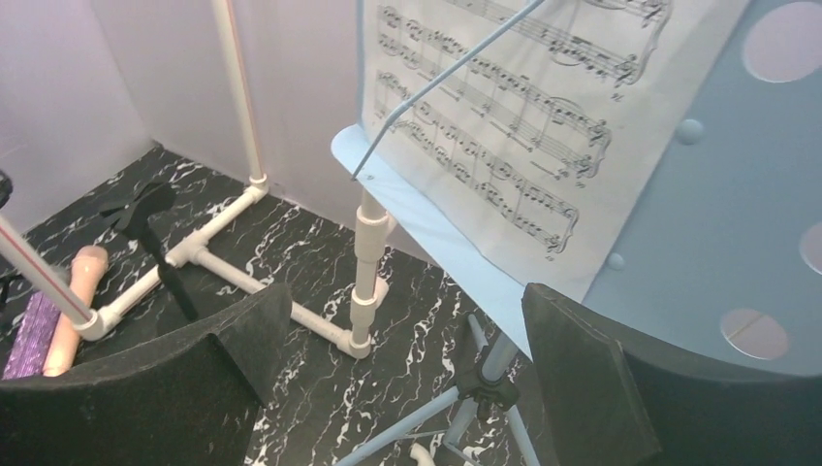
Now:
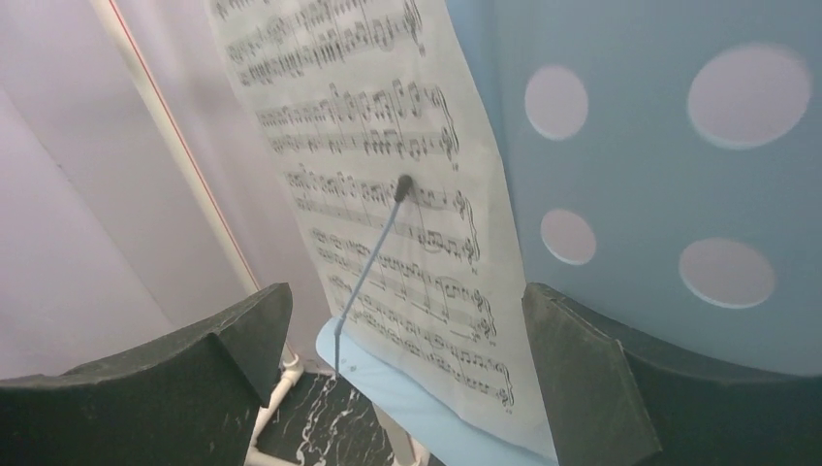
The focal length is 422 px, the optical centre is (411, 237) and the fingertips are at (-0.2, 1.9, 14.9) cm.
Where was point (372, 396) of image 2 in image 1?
[389, 206]
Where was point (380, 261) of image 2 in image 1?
[471, 65]
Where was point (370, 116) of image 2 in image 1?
out of view
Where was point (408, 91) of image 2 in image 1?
out of view
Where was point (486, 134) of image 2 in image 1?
out of view
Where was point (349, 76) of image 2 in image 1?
out of view
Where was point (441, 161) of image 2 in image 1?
out of view
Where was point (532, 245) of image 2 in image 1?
[724, 74]
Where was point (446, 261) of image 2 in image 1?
[578, 79]
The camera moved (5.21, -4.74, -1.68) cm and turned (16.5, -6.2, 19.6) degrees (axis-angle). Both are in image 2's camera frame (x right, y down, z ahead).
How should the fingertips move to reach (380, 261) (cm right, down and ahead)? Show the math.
Match in image 1: (471, 65)
Lens distortion: small
Without the rotation = (471, 65) rotated by (-16.5, 6.2, -19.6) degrees = (473, 175)
Shift in x = 473 - 380 = 93 px
Pixels from centre = 473 - 411 = 62 px
Depth = (focal length * move right - pixels from centre * move ahead) / shift = (422 * 5.21 - 62 * (-1.68)) / 93 = (2198.62 - (-104.16)) / 93 = 2302.78 / 93 = 24.8 cm
Right of the camera = (x - centre x) * depth / focal length = (380 - 411) * 24.8 / 422 = -1.8 cm
Down from the camera = (y - centre y) * depth / focal length = (261 - 237) * 24.8 / 422 = 1.4 cm
From the fingertips = (right, down, depth) - fingertips = (-1.8, 1.4, 24.8) - (-0.2, 1.9, 14.9) = (-1.6, -0.5, 9.9) cm
If I closed now, would that point be between the fingertips? no
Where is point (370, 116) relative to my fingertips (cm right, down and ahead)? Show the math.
Match in image 1: out of view, so can't triangulate
Depth: about 18.3 cm
Right of the camera = (x - centre x) * depth / focal length = (370 - 411) * 18.3 / 422 = -1.8 cm
Down from the camera = (y - centre y) * depth / focal length = (116 - 237) * 18.3 / 422 = -5.2 cm
From the fingertips = (right, down, depth) - fingertips = (-1.8, -5.2, 18.3) - (-0.2, 1.9, 14.9) = (-1.6, -7.1, 3.4) cm
If I closed now, would that point be between the fingertips? no
